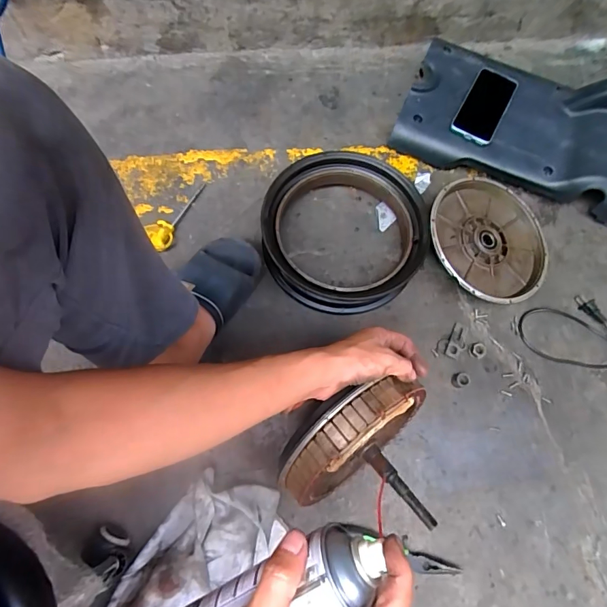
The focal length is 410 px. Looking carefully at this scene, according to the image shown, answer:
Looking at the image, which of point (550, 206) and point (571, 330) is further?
point (550, 206)

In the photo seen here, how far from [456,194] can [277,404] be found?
0.50 metres

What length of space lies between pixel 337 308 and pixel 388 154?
0.32 meters

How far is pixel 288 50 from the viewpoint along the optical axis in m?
0.81

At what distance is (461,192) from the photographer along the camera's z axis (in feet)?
2.31

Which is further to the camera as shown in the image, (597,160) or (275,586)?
(597,160)

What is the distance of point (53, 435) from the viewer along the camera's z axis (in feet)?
0.86

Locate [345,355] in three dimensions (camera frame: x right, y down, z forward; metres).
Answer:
(0.044, 0.054, 0.427)

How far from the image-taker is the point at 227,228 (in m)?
0.71

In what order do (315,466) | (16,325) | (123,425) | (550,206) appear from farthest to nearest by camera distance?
(550,206), (315,466), (123,425), (16,325)

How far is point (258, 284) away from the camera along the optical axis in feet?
2.21

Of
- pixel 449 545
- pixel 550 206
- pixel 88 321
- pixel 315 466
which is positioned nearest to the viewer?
pixel 88 321

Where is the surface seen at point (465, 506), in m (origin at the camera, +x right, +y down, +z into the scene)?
(0.237, 0.298, 0.601)

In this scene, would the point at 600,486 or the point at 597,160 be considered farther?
the point at 597,160

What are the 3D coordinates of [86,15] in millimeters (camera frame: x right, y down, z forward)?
(-375, -497, 707)

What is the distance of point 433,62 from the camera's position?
29.83 inches

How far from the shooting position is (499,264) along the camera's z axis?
673 mm

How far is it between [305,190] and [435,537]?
58.1 cm

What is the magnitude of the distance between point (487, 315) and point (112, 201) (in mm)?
603

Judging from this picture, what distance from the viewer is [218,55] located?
79.9 cm

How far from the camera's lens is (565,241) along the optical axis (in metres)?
0.73

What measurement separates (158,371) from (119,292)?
0.08m

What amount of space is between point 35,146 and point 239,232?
0.50 metres
